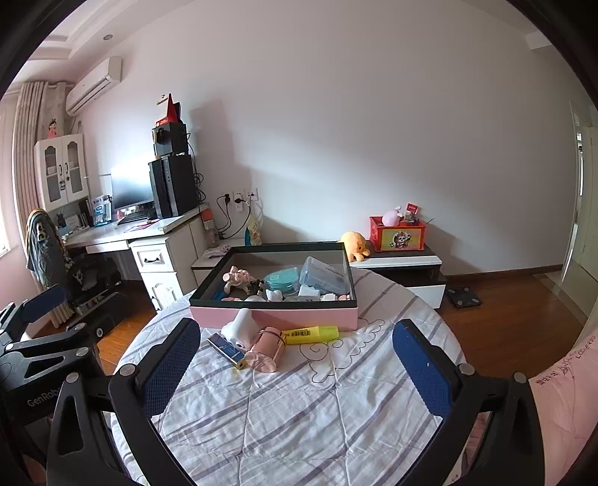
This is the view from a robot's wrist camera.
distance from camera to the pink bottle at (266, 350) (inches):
11.1
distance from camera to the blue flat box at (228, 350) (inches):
12.3
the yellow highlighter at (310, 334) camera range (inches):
13.1
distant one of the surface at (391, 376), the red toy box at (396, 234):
red toy box at (396, 234)
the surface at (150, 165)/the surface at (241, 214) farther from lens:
surface at (241, 214)
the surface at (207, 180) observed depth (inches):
57.4
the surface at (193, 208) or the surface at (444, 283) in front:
surface at (444, 283)
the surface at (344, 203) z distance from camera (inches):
56.5
